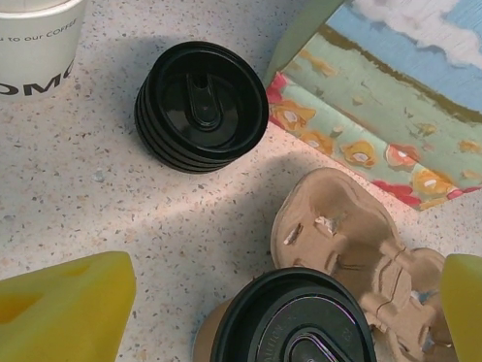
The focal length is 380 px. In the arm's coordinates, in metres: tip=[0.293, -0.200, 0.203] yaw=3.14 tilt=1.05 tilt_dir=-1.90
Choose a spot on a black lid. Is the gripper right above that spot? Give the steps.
Black lid: at (295, 317)
Going straight down, the gripper lands at: (143, 310)
Offset right in the picture ≈ 0.053 m
Offset up in the picture ≈ -0.006 m
Picture right, in the arm's axes = (cos(yaw), sin(yaw)) = (cos(3.14), sin(3.14)) = (-1.000, 0.002)
Picture up, in the arm's axes = (-sin(yaw), cos(yaw)) = (-0.002, -1.000)
Move = offset right × picture right + offset up × picture up = 0.053 × (-1.000, 0.002) + (-0.006) × (-0.002, -1.000) = (-0.053, 0.006) m
Goal = tip + move = (0.293, -0.200) + (-0.053, 0.006) = (0.240, -0.194) m
Distance to move = √((-0.053)² + 0.006²) = 0.053 m
Lined up (within 0.02 m)? 0.053 ≥ 0.02, so no
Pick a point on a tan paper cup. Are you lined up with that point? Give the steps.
Tan paper cup: at (23, 51)
Going straight down, the gripper lands at: (143, 310)
Offset right in the picture ≈ -0.096 m
Offset up in the picture ≈ 0.118 m
Picture right, in the arm's axes = (cos(yaw), sin(yaw)) = (cos(3.14), sin(3.14)) = (-1.000, 0.002)
Picture up, in the arm's axes = (-sin(yaw), cos(yaw)) = (-0.002, -1.000)
Move = offset right × picture right + offset up × picture up = -0.096 × (-1.000, 0.002) + 0.118 × (-0.002, -1.000) = (0.096, -0.118) m
Goal = tip + move = (0.293, -0.200) + (0.096, -0.118) = (0.389, -0.318) m
Distance to move = √(0.096² + (-0.118)²) = 0.152 m
Lined up (within 0.02 m)? 0.152 ≥ 0.02, so no
